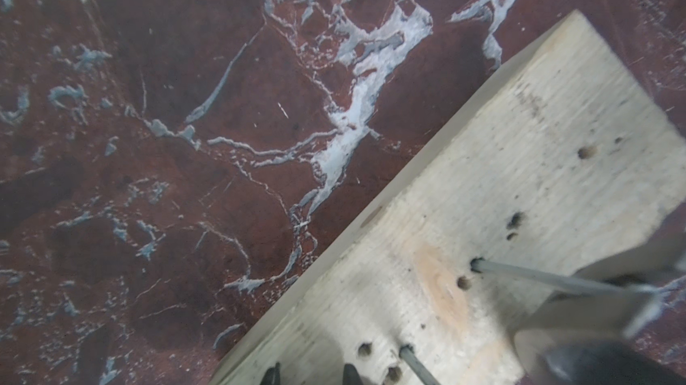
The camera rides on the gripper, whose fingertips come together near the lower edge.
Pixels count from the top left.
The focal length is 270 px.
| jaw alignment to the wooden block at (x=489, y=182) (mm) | right 66; up 55 |
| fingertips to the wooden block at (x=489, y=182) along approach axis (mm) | 34 |
